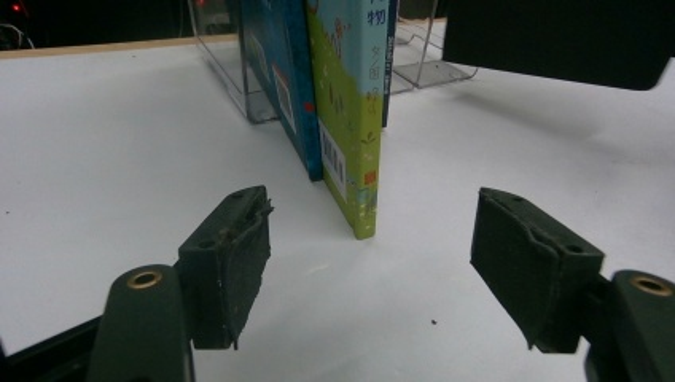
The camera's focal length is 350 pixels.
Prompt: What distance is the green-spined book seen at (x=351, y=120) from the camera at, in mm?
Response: 135

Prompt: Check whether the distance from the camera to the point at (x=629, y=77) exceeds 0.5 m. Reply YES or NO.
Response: NO.

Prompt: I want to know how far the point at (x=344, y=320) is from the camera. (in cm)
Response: 14.7

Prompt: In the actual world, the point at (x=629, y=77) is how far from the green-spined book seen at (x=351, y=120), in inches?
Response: 9.3

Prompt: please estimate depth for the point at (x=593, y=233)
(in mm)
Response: 200

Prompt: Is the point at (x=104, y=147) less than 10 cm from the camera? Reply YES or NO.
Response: NO.

